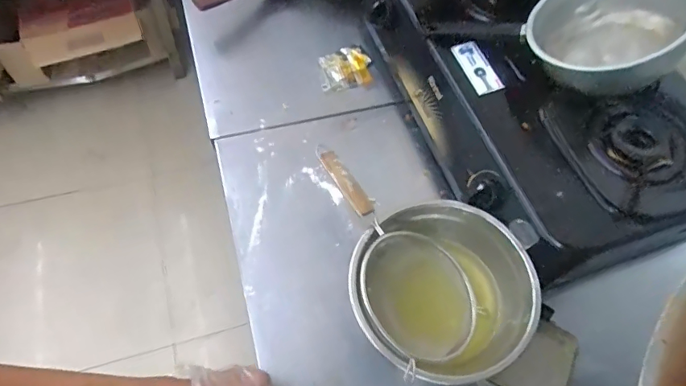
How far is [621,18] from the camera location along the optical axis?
0.683 m

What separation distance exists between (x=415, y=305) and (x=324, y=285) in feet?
0.422

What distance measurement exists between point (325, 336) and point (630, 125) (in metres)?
0.489

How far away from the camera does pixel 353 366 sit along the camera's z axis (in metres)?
0.593

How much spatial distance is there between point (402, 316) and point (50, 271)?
1515 millimetres

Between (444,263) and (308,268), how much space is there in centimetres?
18.3

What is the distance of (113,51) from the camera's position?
1753 millimetres

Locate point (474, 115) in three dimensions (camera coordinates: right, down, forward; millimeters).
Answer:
(183, -108, 664)

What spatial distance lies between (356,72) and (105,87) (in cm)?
150.0

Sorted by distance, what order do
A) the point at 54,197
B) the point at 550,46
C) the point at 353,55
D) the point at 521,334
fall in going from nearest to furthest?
the point at 521,334
the point at 550,46
the point at 353,55
the point at 54,197

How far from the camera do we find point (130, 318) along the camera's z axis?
170.6cm

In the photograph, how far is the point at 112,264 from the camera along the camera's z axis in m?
1.742

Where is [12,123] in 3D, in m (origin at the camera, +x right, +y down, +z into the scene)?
(-1.222, -0.258, 1.767)

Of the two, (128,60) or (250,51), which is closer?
(250,51)

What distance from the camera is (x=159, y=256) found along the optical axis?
70.14 inches

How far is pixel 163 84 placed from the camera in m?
1.947

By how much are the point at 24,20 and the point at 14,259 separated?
805 millimetres

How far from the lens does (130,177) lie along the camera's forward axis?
1.846m

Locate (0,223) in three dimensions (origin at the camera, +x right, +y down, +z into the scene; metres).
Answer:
(-1.195, 0.108, 1.666)

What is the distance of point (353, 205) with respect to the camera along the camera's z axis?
597 mm

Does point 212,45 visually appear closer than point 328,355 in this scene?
No

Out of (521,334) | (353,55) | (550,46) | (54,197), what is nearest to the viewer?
(521,334)

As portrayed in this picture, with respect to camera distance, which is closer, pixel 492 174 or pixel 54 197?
pixel 492 174
